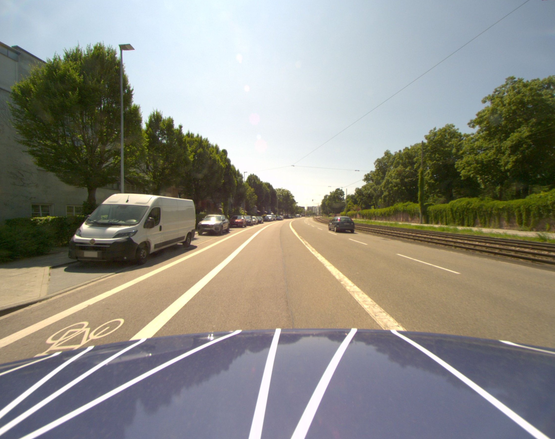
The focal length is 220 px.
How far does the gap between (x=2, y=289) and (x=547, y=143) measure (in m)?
38.1

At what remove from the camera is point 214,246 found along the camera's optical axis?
1268 centimetres

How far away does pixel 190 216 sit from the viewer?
11768mm

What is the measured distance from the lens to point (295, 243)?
1162 centimetres

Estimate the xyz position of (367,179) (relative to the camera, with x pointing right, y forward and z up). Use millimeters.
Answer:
(28333, 70897, 12767)

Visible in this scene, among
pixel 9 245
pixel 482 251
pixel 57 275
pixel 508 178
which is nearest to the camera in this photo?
pixel 57 275

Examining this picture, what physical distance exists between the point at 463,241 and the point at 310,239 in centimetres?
832

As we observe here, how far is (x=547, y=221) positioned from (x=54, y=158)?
103 feet

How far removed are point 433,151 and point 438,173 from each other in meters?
4.70

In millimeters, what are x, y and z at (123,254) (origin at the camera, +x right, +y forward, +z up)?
(-4699, 6861, -1065)

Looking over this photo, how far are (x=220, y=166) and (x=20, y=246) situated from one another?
19.6 metres

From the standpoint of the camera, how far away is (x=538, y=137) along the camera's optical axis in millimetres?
21808

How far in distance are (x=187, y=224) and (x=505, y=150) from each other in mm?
30004

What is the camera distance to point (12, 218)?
42.5 feet

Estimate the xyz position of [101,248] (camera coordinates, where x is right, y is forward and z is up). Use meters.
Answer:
(-5.20, 6.66, -0.85)

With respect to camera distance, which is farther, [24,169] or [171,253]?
[24,169]

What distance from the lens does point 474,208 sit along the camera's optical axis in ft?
76.7

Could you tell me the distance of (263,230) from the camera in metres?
23.0

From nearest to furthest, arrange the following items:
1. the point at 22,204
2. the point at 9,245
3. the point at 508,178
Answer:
the point at 9,245, the point at 22,204, the point at 508,178

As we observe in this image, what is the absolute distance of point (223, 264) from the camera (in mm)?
7786

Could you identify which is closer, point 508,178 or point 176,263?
point 176,263

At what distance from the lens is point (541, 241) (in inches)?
467

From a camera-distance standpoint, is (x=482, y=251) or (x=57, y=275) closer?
(x=57, y=275)
